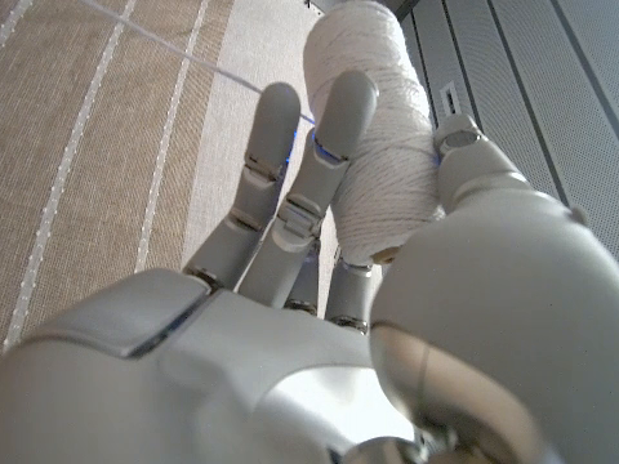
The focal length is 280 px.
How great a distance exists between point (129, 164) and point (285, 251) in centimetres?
44.8

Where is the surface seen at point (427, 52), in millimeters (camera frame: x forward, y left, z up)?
(1591, -661, 925)

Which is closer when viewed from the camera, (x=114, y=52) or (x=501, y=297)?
(x=501, y=297)

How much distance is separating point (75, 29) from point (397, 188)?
0.618 metres

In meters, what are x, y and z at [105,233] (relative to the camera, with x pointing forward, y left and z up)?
(0.399, 0.277, -0.003)

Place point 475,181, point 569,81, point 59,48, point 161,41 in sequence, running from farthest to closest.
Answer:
point 569,81
point 161,41
point 59,48
point 475,181

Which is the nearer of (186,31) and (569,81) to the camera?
(186,31)

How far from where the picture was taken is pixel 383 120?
0.112m

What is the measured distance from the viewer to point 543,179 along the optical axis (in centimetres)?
94.7

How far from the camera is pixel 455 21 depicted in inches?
57.20

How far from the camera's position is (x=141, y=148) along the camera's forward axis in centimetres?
46.8

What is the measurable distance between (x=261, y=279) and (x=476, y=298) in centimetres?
6.8

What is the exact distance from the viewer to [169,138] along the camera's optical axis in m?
0.501

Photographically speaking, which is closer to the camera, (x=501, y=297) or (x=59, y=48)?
(x=501, y=297)

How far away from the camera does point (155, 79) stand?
524 mm

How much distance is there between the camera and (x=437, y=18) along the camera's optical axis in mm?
1567

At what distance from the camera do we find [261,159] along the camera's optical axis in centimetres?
10.4

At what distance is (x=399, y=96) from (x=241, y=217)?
7.7 cm

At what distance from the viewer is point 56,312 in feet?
1.131

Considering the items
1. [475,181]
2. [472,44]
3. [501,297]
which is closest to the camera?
[501,297]

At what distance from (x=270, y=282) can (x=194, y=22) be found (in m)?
0.711

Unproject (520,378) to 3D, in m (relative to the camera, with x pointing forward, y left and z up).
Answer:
(0.042, -0.032, -0.021)

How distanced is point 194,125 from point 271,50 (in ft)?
1.098
